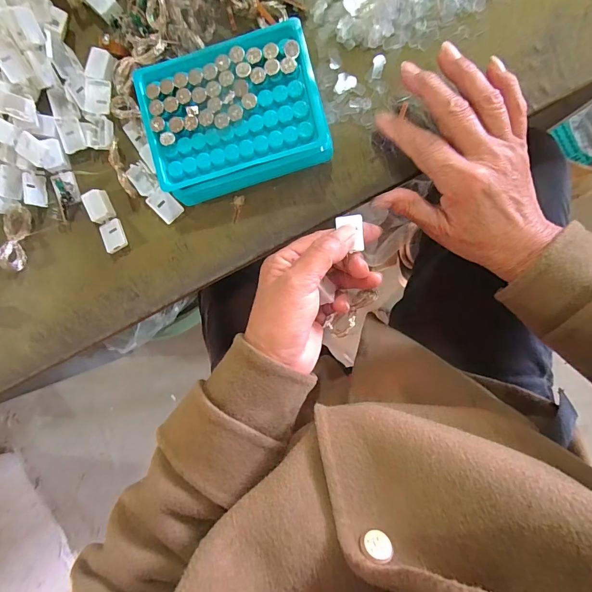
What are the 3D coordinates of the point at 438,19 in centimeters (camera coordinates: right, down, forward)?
(11.0, -21.3, 28.0)

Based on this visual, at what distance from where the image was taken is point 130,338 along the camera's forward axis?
858mm

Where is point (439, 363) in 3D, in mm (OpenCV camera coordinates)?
(141, 67, 358)

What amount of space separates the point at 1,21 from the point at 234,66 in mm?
185

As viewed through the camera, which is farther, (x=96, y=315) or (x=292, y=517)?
(x=96, y=315)

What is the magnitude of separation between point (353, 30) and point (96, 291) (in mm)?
306

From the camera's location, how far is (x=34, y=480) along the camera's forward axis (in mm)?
1091

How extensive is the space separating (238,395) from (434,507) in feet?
0.436

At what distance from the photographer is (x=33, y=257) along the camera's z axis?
329mm

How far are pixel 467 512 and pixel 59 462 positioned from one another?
1.290m

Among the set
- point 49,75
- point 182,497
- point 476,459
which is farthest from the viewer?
point 49,75

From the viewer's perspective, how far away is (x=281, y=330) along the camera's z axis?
246 millimetres

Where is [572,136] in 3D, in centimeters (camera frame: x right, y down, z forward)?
(60.7, -34.9, 79.6)

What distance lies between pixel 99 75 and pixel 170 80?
0.254 feet

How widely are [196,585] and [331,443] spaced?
0.099 m

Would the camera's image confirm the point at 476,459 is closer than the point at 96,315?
Yes

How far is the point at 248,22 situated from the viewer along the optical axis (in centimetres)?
30.0

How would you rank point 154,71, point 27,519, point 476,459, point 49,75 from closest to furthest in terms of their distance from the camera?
point 476,459, point 154,71, point 49,75, point 27,519

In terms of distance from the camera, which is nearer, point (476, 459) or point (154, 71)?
point (476, 459)

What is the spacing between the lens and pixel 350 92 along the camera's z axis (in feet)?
0.954

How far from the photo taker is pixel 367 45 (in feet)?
0.942

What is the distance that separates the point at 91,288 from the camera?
1.068 ft

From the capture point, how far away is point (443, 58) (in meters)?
0.253
